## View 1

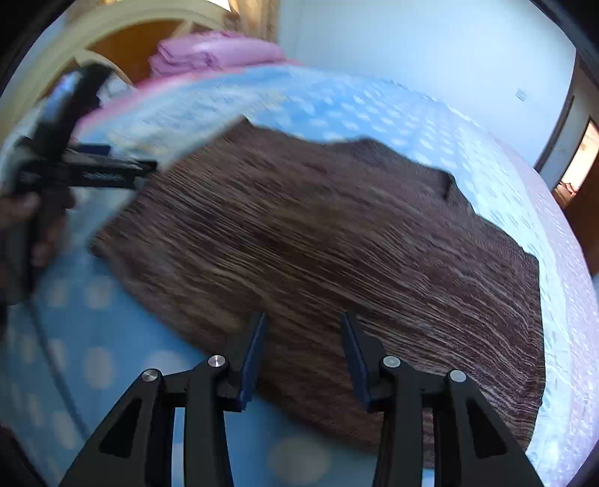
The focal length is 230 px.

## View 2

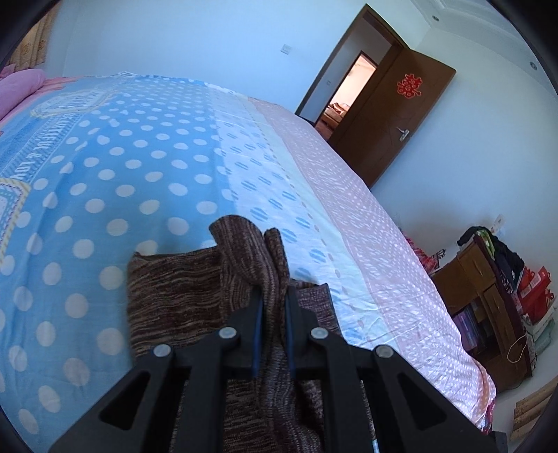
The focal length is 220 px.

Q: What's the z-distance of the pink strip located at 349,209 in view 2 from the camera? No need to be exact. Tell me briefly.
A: Roughly 54 cm from the viewpoint.
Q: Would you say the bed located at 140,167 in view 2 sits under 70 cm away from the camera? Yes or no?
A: yes
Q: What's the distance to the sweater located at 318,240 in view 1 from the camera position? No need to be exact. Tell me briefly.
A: Close to 17 cm.
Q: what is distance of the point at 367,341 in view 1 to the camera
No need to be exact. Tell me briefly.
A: Estimated at 8 cm.
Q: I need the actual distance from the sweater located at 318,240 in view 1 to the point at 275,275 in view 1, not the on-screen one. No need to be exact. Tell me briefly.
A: approx 4 cm
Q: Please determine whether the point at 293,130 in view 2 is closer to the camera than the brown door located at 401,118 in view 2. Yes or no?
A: yes
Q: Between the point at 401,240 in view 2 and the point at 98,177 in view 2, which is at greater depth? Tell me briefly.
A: I'd go with the point at 401,240 in view 2.
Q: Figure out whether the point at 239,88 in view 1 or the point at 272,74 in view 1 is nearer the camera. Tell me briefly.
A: Going with the point at 239,88 in view 1.
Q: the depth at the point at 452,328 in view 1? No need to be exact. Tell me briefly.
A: Roughly 14 cm from the viewpoint.
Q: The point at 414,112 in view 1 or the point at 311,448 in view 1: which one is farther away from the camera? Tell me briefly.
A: It's the point at 414,112 in view 1.
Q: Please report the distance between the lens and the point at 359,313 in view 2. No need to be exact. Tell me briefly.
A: Maybe 31 cm.
